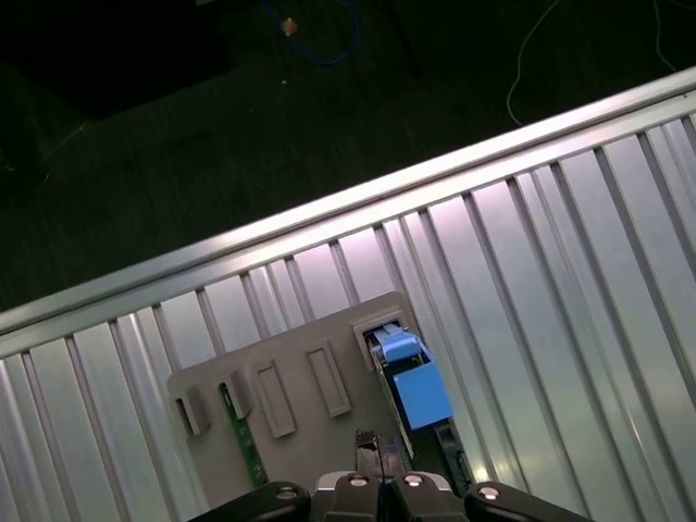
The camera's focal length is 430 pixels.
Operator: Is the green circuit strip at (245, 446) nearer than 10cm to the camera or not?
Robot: No
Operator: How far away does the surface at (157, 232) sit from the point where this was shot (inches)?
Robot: 45in
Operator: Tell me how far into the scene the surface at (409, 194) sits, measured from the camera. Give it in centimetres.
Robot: 36cm
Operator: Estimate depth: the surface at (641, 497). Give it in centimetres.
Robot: 34cm
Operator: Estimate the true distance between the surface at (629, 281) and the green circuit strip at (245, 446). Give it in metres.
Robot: 0.34m
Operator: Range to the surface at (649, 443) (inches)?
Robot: 14in
